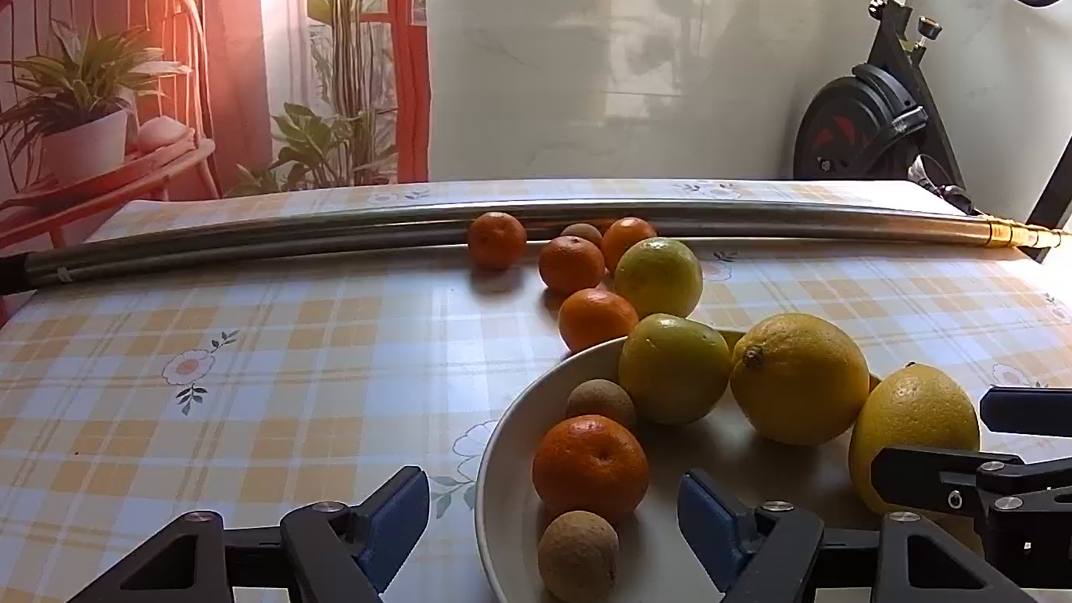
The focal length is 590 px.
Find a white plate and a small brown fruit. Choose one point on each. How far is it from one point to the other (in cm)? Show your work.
White plate: pixel (663, 597), depth ~ 17.5 cm
Small brown fruit: pixel (576, 558), depth ~ 16.3 cm
Gap across the image ~ 3.5 cm
Depth gap = 17.5 - 16.3 = 1.2 cm
Straight-line distance = sqrt(gap across the image**2 + depth gap**2) = sqrt(3.5**2 + 1.2**2) = 3.7 cm
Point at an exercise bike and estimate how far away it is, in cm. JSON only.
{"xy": [876, 123], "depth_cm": 109.7}
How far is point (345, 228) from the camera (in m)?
0.359
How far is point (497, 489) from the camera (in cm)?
18.6
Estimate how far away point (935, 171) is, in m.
0.810
